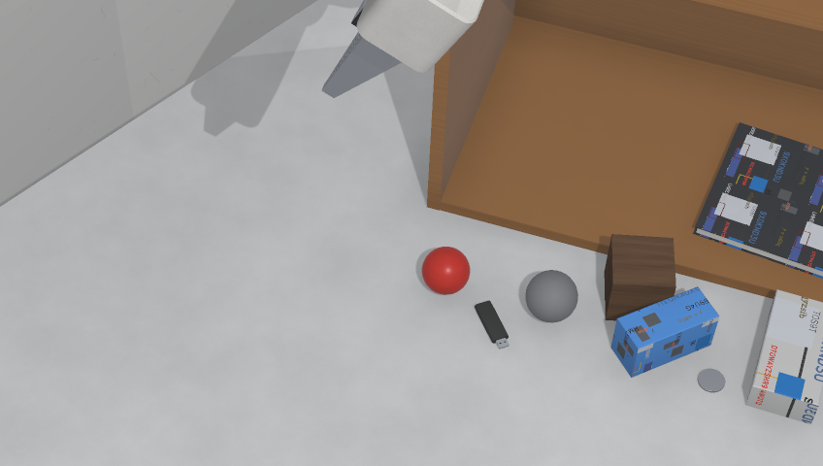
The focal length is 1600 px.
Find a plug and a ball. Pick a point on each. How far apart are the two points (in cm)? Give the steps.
Plug: pixel (492, 323), depth ≈ 119.5 cm
Ball: pixel (445, 270), depth ≈ 119.1 cm
Gap across the image ≈ 5.3 cm
Depth gap = 119.5 - 119.1 = 0.4 cm
Total distance = sqrt(gap across the image^2 + depth gap^2) = sqrt(5.3^2 + 0.4^2) = 5.3 cm
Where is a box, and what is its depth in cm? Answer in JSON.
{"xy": [790, 359], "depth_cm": 115.7}
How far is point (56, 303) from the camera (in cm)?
120.3
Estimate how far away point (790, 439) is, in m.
1.146
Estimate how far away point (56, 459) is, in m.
1.118
